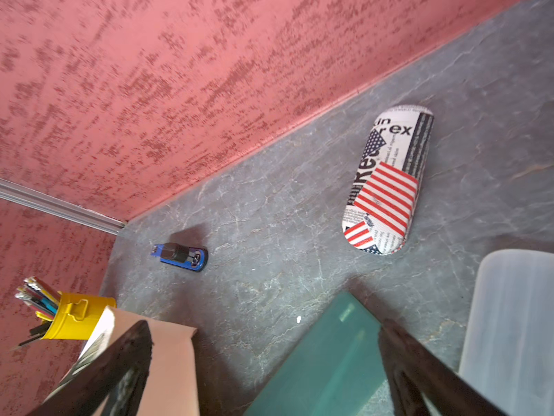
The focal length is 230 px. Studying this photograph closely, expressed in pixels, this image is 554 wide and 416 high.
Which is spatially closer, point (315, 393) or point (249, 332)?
point (315, 393)

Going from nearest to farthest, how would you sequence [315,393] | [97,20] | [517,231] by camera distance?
[517,231] → [315,393] → [97,20]

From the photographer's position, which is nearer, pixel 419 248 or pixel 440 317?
pixel 440 317

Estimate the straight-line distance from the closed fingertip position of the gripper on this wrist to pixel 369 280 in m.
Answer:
0.191

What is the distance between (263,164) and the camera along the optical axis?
1.398 feet

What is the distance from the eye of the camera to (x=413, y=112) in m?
0.260

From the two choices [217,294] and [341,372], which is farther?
[217,294]

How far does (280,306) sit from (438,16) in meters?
0.389

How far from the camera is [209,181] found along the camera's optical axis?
0.516 meters

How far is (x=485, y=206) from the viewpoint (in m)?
0.223

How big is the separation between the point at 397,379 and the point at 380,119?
25.3 centimetres

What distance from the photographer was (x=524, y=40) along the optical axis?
25.4 centimetres

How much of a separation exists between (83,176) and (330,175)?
23.56 inches

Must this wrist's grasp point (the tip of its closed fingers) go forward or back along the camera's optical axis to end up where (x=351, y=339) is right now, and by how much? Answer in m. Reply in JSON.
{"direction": "forward", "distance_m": 0.135}

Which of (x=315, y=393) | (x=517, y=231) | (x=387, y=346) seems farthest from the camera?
(x=315, y=393)

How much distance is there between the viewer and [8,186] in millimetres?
557

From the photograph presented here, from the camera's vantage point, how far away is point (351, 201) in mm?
259

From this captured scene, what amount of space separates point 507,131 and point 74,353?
0.960 meters

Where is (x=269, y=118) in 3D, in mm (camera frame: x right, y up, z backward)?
(-15, 151, -418)

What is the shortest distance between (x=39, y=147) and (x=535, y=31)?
795mm

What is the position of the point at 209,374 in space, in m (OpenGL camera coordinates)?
(-0.097, -0.219, -0.327)

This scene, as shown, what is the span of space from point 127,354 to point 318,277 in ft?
0.775

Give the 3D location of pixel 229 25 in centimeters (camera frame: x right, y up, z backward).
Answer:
(-6.1, 21.6, -28.9)

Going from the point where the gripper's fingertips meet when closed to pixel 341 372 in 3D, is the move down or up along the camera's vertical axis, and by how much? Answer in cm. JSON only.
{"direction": "down", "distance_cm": 9.8}

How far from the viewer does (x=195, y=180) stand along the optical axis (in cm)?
55.4

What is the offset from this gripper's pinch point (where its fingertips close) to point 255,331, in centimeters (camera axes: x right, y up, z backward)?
(-2.4, -10.3, -21.6)

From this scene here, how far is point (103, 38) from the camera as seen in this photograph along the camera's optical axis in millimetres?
290
